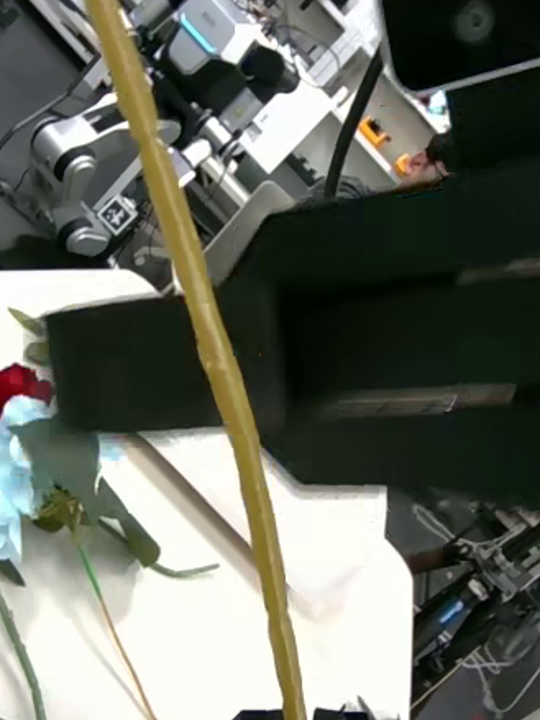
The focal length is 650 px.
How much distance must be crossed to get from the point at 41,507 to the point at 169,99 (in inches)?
77.06

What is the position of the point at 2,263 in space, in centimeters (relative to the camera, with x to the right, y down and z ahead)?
(-82.6, -29.7, 206.7)

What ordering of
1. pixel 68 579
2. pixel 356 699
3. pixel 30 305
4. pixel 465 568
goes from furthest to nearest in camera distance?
pixel 465 568
pixel 30 305
pixel 356 699
pixel 68 579

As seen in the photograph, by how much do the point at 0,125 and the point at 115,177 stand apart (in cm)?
149.7

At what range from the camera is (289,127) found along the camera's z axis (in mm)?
2905

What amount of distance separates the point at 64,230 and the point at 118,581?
6.367 feet

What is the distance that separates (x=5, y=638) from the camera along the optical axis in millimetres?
426

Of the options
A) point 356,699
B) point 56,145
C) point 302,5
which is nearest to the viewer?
point 356,699

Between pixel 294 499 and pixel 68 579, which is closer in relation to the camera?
pixel 68 579

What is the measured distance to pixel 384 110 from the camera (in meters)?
5.231

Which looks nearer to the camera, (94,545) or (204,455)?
(94,545)

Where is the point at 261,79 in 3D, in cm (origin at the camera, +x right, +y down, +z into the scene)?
(-2.3, -86.6, 205.8)

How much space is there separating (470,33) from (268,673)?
1.929 ft

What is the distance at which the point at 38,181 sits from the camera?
2155 millimetres

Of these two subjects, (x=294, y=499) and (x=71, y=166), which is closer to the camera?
(x=294, y=499)

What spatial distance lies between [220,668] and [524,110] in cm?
53.1

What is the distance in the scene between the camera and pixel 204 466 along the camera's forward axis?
2.559 ft

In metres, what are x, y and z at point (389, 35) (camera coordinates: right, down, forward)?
(0.029, -0.077, 0.157)

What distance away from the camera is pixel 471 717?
100.31 inches

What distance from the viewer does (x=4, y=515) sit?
446 mm

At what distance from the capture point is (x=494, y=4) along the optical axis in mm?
144

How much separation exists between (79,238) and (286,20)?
365.1 centimetres

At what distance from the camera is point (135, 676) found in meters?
0.479
